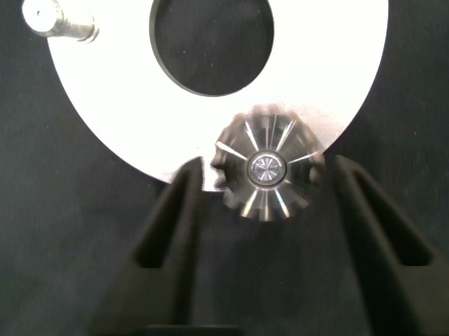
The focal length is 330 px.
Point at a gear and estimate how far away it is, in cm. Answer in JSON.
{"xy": [266, 169], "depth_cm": 11.4}
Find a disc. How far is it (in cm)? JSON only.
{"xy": [113, 91], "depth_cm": 14.2}
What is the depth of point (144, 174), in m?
0.162
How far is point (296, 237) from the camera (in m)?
0.168
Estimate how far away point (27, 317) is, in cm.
20.1
